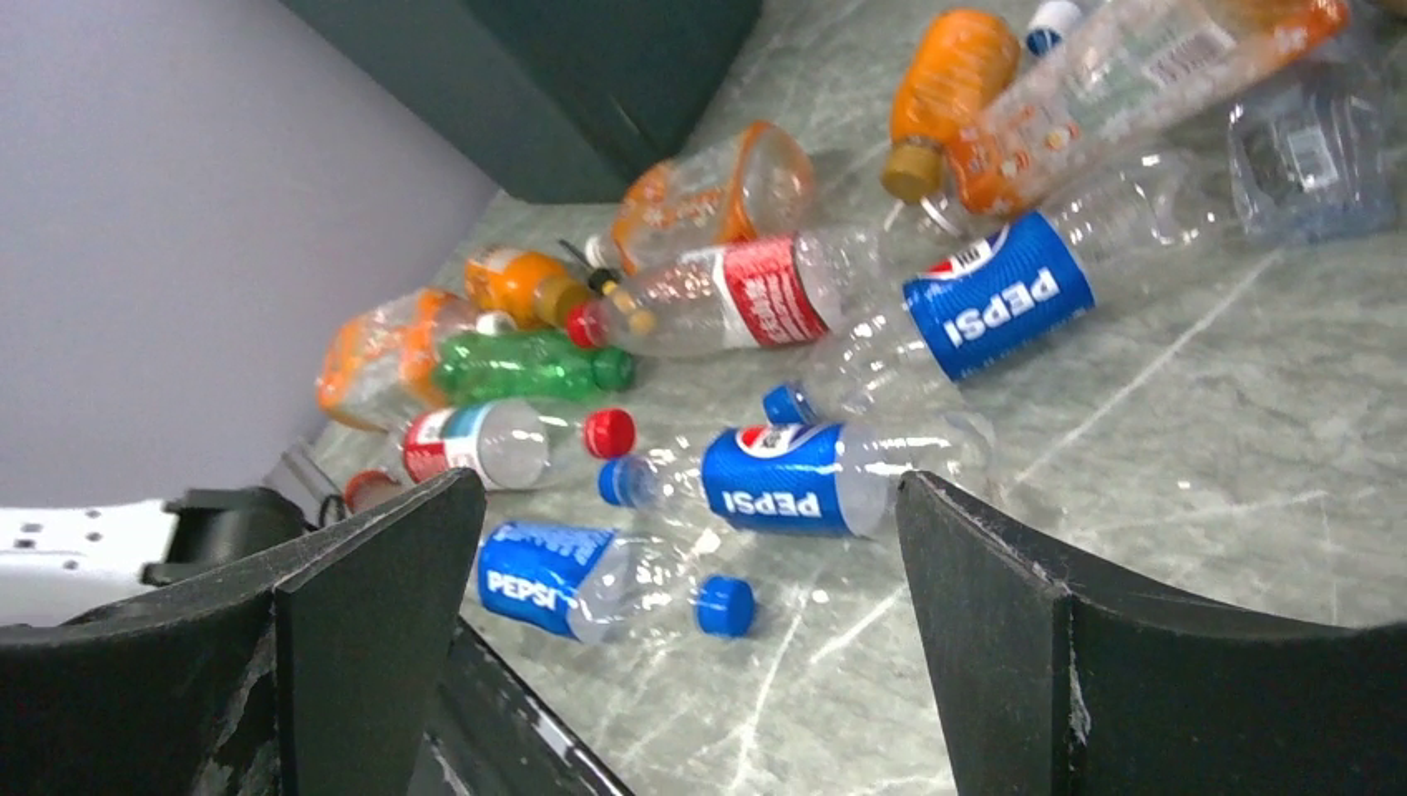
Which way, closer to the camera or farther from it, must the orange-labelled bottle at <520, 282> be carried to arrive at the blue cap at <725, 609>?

closer

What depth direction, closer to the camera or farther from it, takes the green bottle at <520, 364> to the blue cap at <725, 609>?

closer

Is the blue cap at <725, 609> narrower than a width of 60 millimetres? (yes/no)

yes

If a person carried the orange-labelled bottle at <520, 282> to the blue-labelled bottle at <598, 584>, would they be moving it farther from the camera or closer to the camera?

closer

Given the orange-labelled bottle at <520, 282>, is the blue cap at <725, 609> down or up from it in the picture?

down

